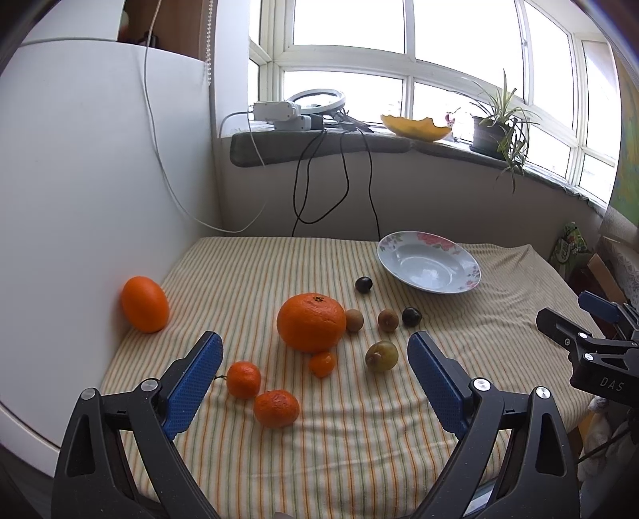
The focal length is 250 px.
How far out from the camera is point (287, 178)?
1.782 ft

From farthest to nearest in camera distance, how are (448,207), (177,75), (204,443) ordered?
1. (448,207)
2. (177,75)
3. (204,443)

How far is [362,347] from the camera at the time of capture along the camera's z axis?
0.861ft

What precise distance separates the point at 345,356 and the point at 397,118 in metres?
0.535

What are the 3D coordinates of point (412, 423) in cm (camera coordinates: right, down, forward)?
(9.2, 14.8, 18.2)

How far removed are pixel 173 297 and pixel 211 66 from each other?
0.515 m

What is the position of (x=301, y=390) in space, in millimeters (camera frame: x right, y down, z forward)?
(-13, 123, 219)

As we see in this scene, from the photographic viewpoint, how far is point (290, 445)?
6.63 inches

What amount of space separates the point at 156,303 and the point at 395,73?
137.2 centimetres

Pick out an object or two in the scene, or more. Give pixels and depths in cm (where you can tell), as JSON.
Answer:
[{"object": "white panel", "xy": [80, 200]}, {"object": "oval orange", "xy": [145, 304], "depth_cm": 24.7}, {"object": "green-yellow fruit", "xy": [381, 355], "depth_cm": 22.2}, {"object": "large orange", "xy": [311, 320], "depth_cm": 23.4}]

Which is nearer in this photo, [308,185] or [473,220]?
[308,185]

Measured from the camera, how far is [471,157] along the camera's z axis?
492mm

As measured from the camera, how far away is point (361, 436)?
176 millimetres

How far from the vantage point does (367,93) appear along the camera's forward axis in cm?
104.5

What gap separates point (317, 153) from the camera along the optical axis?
510 millimetres

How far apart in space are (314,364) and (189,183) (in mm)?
412

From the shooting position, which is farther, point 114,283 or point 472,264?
point 472,264

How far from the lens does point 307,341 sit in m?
0.235
